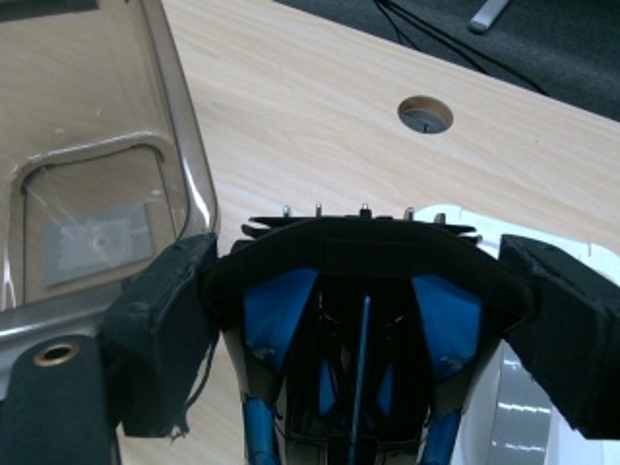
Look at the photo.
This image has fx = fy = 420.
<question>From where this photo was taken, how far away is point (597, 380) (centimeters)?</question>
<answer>6.5 cm, roughly.</answer>
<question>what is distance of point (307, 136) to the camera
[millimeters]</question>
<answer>It's about 354 mm away.</answer>
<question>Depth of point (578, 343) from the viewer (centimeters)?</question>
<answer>About 6.8 cm.</answer>
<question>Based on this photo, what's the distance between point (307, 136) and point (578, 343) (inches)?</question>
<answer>Roughly 12.1 in in a straight line.</answer>
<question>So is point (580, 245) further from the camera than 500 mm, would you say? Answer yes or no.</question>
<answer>No</answer>
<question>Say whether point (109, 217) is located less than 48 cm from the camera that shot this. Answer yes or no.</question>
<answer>Yes</answer>
